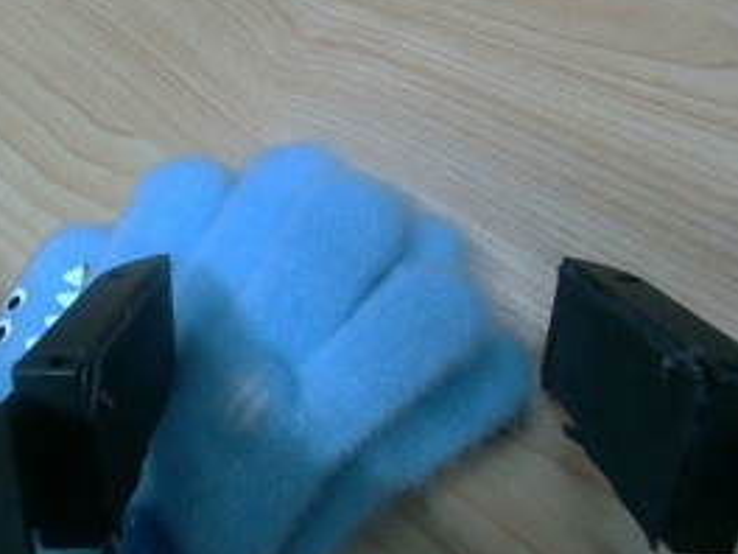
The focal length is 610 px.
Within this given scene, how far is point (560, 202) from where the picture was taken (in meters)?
0.125

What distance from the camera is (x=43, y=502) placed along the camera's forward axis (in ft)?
0.206

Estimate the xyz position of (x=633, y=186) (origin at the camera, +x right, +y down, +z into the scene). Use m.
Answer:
(0.051, -0.018, 0.124)

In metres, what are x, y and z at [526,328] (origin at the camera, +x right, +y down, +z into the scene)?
(0.028, 0.009, 0.114)

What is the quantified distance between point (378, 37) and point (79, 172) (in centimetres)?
8.2

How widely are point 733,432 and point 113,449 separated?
0.068 m

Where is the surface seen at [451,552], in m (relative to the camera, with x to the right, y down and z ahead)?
(0.013, 0.044, 0.099)

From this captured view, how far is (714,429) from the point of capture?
6.9 centimetres

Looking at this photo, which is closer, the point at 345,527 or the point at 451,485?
the point at 345,527

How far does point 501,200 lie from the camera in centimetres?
12.6

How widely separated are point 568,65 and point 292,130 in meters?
0.063

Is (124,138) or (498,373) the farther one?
(124,138)

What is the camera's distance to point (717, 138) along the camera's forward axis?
0.416 ft

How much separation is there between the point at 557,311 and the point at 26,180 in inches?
5.09

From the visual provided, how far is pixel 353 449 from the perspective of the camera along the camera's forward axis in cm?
7.9

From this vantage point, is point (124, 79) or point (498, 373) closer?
point (498, 373)

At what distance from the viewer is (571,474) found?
102 mm

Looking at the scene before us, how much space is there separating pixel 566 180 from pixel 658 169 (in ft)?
0.056

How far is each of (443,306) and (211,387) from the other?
0.038 metres

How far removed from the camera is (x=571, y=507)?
10.0 cm

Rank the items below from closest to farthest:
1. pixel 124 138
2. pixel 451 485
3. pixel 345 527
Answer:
pixel 345 527 → pixel 451 485 → pixel 124 138

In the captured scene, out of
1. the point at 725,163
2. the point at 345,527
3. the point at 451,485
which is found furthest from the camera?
the point at 725,163

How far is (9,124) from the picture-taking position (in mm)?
155
